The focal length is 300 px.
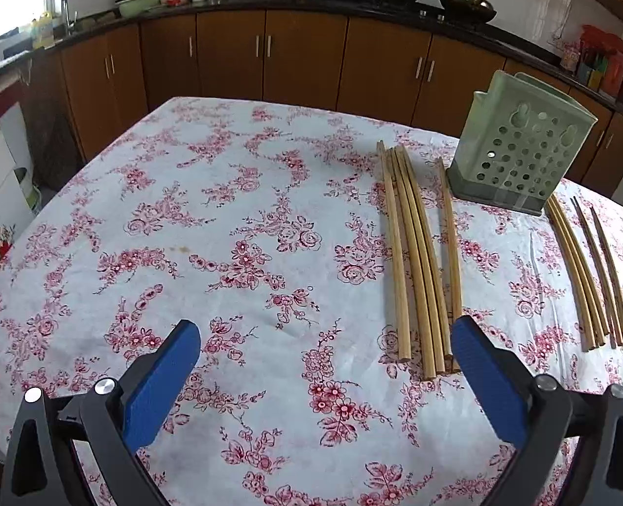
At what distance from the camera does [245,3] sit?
1.006m

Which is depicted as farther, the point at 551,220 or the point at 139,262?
the point at 551,220

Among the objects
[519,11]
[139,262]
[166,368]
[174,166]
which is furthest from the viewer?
[519,11]

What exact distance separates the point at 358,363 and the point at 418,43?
4.425 feet

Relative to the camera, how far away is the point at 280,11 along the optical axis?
3.299ft

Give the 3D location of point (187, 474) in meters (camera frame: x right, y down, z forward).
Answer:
(-0.064, 0.114, 0.113)

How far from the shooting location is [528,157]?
0.762 feet

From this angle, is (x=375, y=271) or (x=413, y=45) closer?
(x=375, y=271)

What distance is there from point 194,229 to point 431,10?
1.660 m

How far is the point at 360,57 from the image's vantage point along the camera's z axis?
1.122 meters

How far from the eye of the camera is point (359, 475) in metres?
0.122

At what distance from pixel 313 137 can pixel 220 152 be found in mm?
108

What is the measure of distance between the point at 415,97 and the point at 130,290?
1402mm

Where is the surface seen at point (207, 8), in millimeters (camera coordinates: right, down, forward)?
(-516, -1144, 1018)

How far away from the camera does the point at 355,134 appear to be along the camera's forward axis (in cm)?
34.4

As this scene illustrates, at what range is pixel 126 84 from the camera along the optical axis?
3.960ft

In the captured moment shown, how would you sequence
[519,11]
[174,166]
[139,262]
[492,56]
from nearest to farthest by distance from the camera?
[139,262] < [174,166] < [492,56] < [519,11]

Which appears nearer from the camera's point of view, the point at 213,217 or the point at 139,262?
the point at 139,262

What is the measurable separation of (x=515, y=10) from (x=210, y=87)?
187.7 cm

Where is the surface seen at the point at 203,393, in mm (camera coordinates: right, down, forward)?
(-59, 77, 146)

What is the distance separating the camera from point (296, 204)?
25.3cm

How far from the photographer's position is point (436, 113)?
124.0cm

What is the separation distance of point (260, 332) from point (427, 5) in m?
1.866
